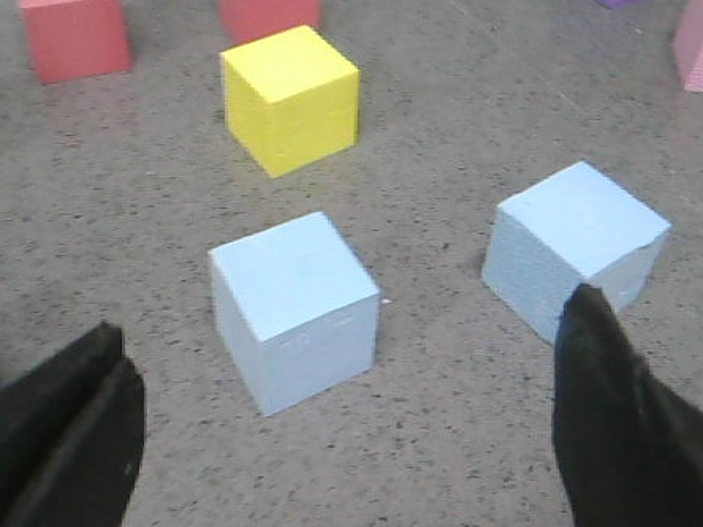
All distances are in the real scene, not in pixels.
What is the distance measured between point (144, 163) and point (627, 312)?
0.981 ft

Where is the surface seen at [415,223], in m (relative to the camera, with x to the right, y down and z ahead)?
(0.038, -0.023, 0.458)

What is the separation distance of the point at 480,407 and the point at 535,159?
19.3 centimetres

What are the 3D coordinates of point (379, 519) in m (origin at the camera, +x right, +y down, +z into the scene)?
(0.012, 0.109, 0.341)

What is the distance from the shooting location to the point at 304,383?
36.8 cm

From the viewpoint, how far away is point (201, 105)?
0.53 m

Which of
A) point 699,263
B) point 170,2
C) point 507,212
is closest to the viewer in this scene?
point 507,212

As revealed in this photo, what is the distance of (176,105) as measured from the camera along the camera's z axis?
528mm

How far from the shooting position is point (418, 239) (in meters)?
0.45

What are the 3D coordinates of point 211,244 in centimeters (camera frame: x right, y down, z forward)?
(-8.0, -1.1, 44.3)

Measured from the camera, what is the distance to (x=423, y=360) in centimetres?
39.5

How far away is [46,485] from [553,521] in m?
0.30

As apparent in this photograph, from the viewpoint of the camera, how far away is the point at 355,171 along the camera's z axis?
19.19 inches

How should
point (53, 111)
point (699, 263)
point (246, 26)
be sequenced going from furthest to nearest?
point (246, 26) → point (53, 111) → point (699, 263)

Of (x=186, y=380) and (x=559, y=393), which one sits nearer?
(x=559, y=393)

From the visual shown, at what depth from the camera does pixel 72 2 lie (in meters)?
0.50

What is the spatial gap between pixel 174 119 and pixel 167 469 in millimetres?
251

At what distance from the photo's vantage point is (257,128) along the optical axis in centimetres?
46.8

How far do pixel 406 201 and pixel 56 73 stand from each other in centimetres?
26.4

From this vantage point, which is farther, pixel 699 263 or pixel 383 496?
pixel 699 263

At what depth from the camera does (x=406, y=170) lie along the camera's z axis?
490mm

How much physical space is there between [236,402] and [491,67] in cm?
32.7
